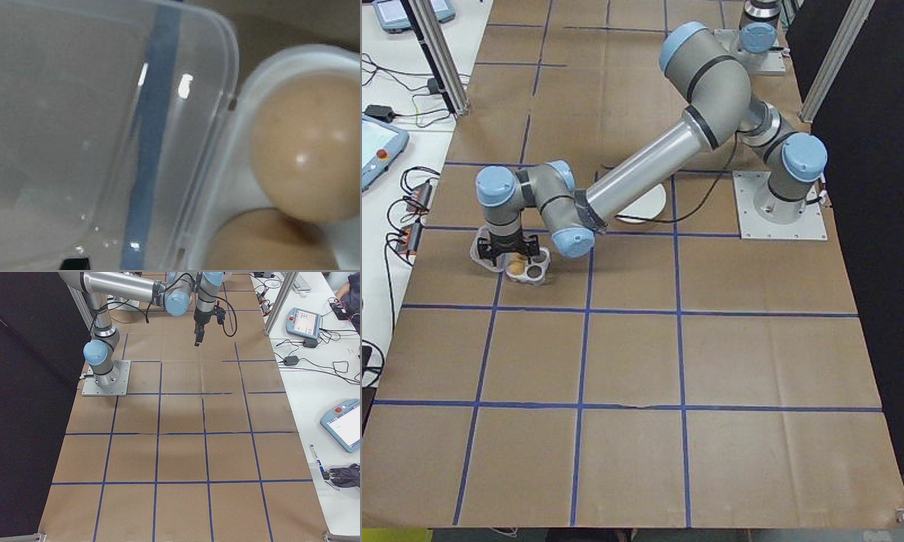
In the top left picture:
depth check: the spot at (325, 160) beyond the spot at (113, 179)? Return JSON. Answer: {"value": false}
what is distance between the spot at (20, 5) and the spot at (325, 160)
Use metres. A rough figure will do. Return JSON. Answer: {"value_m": 0.12}
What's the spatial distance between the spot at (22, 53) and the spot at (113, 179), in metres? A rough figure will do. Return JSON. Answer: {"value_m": 0.06}
